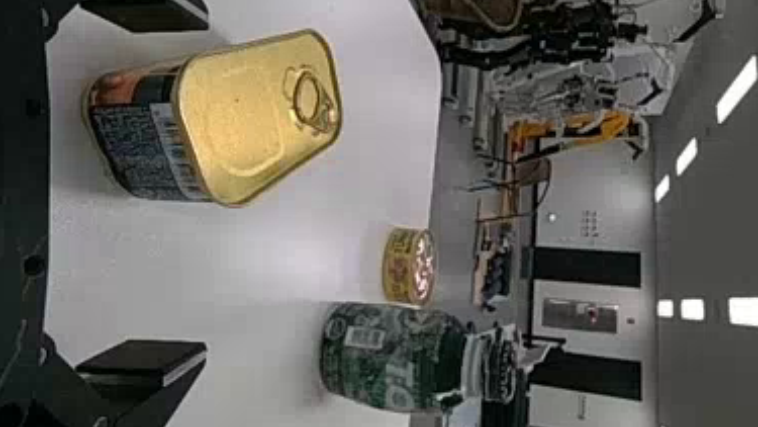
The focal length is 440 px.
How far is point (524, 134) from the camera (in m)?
5.956
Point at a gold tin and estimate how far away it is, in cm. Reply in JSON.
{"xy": [209, 122], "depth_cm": 15.1}
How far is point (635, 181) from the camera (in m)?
7.307
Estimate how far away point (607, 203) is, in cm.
745.7
